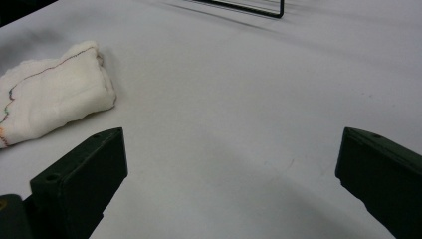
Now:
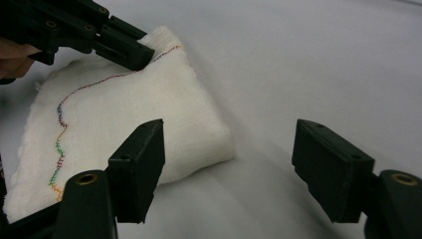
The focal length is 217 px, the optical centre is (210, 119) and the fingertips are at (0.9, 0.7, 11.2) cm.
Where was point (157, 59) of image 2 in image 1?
[77, 55]
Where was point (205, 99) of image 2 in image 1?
[99, 75]
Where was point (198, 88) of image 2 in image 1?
[96, 69]
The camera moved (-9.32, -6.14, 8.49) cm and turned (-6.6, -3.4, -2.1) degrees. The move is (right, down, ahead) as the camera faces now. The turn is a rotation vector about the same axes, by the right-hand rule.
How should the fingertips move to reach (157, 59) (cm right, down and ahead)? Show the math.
In image 1: (77, 55)
Lens distortion: small
Corrected for the turn = (77, 55) rotated by (6.6, 3.4, 2.1) degrees = (92, 25)
Shift in x = 92 - 157 = -65 px
Pixels from centre = 92 - 210 = -118 px
Depth = (focal length * move right - pixels from centre * move ahead) / shift = (217 * (-9.32) - (-118) * 8.49) / (-65) = (-2022.44 - (-1001.82)) / (-65) = -1020.62 / (-65) = 15.7 cm
Right of the camera = (x - centre x) * depth / focal length = (157 - 210) * 15.7 / 217 = -3.8 cm
Down from the camera = (y - centre y) * depth / focal length = (59 - 119) * 15.7 / 217 = -4.3 cm
Offset = (right, down, depth) - fingertips = (-3.8, -4.3, 15.7) - (0.9, 0.7, 11.2) = (-4.7, -5.0, 4.5) cm
Between the fingers? no
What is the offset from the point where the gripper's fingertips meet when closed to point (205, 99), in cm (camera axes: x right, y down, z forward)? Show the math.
In image 1: (99, 75)
Lens distortion: small
Corrected for the turn = (99, 75) rotated by (6.6, 3.4, 2.1) degrees = (114, 46)
Shift in x = 114 - 205 = -91 px
Pixels from centre = 114 - 210 = -96 px
Depth = (focal length * move right - pixels from centre * move ahead) / shift = (217 * (-9.32) - (-96) * 8.49) / (-91) = (-2022.44 - (-815.04)) / (-91) = -1207.4 / (-91) = 13.3 cm
Right of the camera = (x - centre x) * depth / focal length = (205 - 210) * 13.3 / 217 = -0.3 cm
Down from the camera = (y - centre y) * depth / focal length = (99 - 119) * 13.3 / 217 = -1.2 cm
Offset = (right, down, depth) - fingertips = (-0.3, -1.2, 13.3) - (0.9, 0.7, 11.2) = (-1.2, -1.9, 2.1) cm
Between the fingers? no
